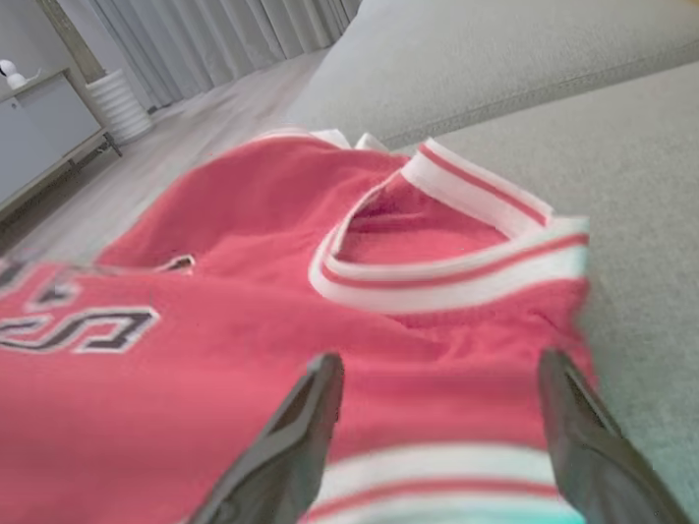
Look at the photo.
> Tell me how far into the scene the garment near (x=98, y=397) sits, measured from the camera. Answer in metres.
0.163 metres
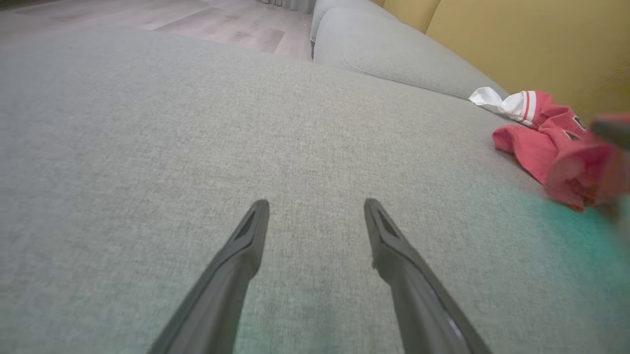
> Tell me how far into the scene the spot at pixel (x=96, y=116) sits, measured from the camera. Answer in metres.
0.165 metres
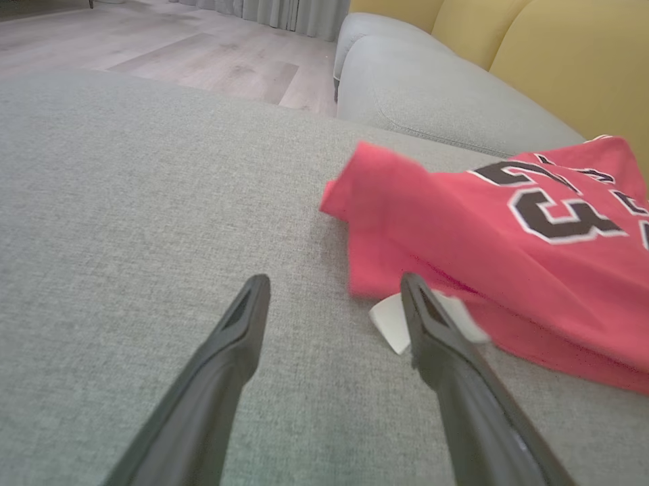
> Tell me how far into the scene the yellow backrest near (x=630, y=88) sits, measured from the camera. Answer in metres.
0.732 metres
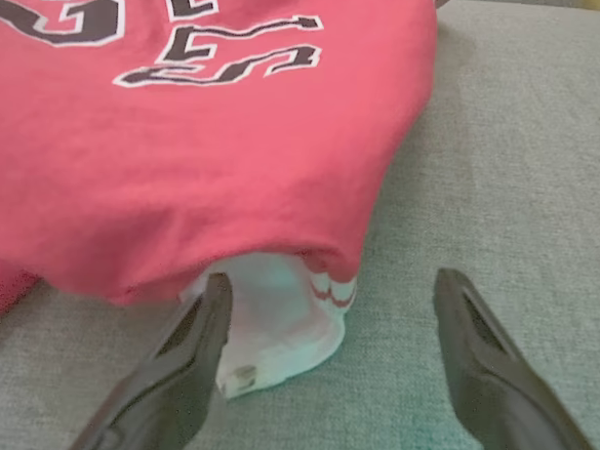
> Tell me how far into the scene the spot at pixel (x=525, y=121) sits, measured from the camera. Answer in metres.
0.224 metres
